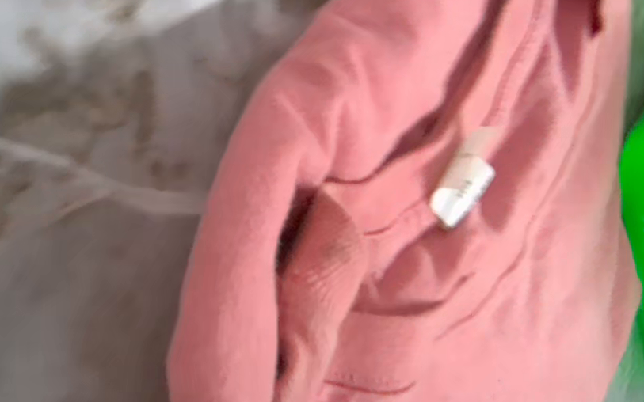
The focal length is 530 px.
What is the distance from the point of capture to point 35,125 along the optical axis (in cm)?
10.2

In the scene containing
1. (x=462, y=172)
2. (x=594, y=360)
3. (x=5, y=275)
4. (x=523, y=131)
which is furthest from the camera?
(x=594, y=360)

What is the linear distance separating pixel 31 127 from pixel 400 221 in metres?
0.108

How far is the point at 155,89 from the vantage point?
0.120 meters

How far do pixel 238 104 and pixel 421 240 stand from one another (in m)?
0.074

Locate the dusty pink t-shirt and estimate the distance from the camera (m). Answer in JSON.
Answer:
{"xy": [455, 316], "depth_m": 0.187}

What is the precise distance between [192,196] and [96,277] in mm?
29

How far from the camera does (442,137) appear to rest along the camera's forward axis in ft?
0.577

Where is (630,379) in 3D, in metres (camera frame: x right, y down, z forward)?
(0.185, 0.100, 0.375)

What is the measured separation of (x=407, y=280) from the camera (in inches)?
6.68

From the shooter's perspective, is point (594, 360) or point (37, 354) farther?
point (594, 360)

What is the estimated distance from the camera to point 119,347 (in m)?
0.125

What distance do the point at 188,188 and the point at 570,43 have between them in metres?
0.174

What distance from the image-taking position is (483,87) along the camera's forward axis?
188 millimetres

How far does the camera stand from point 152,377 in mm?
133

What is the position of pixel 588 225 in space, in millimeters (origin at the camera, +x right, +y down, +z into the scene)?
(122, 9, 278)

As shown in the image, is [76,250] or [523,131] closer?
[76,250]

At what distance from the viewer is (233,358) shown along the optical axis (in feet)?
0.288
